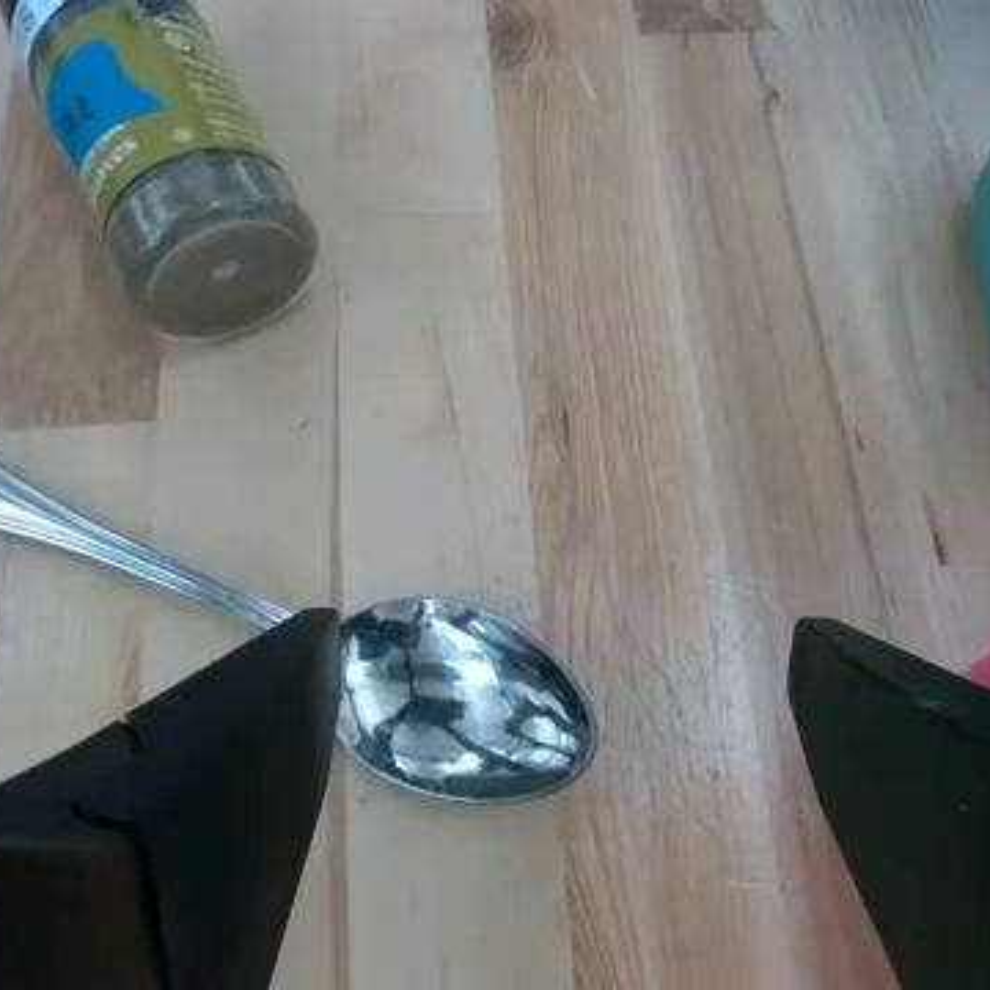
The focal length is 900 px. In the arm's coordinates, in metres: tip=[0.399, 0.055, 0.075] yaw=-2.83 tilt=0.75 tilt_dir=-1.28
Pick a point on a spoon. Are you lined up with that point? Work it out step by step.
Spoon: pixel (466, 710)
Going straight down, the gripper lands at: (537, 726)
Offset right in the image ≈ -0.014 m
Offset up in the image ≈ 0.003 m
Image right, in the arm's axes = (cos(yaw), sin(yaw)) = (cos(-2.83), sin(-2.83)) = (-0.952, -0.307)
Image up, in the arm's axes = (-sin(yaw), cos(yaw)) = (0.307, -0.952)
Move = offset right * image right + offset up * image up = -0.014 * (-0.952, -0.307) + 0.003 * (0.307, -0.952) = (0.014, 0.001) m
Goal = tip + move = (0.399, 0.055) + (0.014, 0.001) = (0.413, 0.056) m
Distance to move = sqrt(0.014^2 + 0.001^2) = 0.014 m
Lined up (within 0.02 m)? 0.014 < 0.02, so yes
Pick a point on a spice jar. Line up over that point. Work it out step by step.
Spice jar: pixel (207, 232)
Going straight down, the gripper lands at: (537, 726)
Offset right in the image ≈ -0.069 m
Offset up in the image ≈ 0.097 m
Image right, in the arm's axes = (cos(yaw), sin(yaw)) = (cos(-2.83), sin(-2.83)) = (-0.952, -0.307)
Image up, in the arm's axes = (-sin(yaw), cos(yaw)) = (0.307, -0.952)
Move = offset right * image right + offset up * image up = -0.069 * (-0.952, -0.307) + 0.097 * (0.307, -0.952) = (0.095, -0.071) m
Goal = tip + move = (0.399, 0.055) + (0.095, -0.071) = (0.494, -0.016) m
Distance to move = sqrt(0.095^2 + (-0.071)^2) = 0.119 m
Lined up before the move (within 0.02 m)? 0.119 >= 0.02, so no
